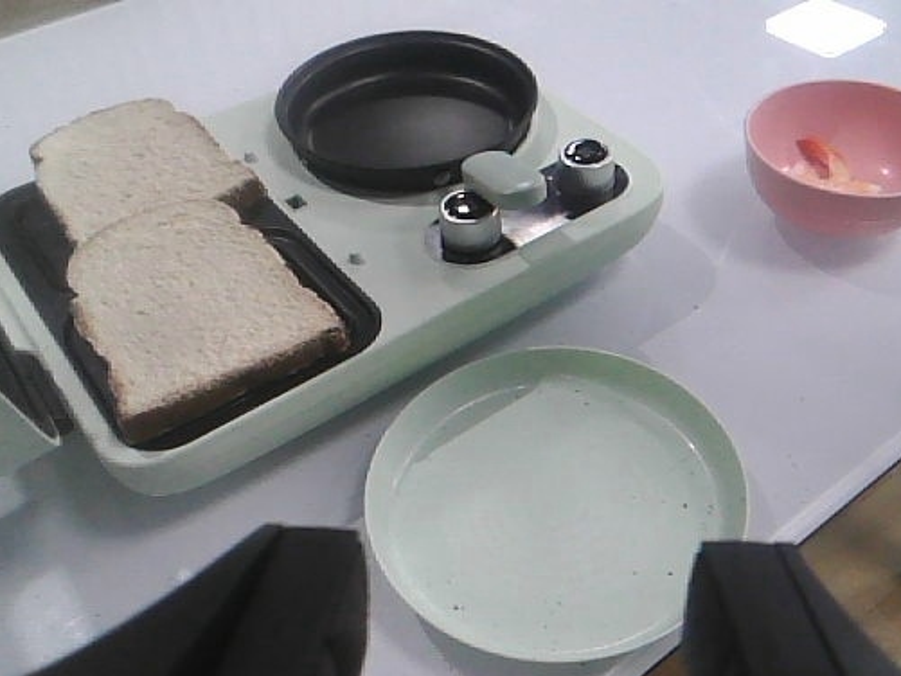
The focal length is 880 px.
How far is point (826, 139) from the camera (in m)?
0.62
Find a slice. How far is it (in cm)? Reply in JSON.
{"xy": [195, 313], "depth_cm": 43.5}
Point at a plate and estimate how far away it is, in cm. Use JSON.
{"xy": [545, 493], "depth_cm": 44.6}
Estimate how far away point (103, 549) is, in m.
0.44
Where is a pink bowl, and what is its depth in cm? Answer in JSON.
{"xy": [898, 142], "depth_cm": 59.7}
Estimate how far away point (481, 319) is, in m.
0.48
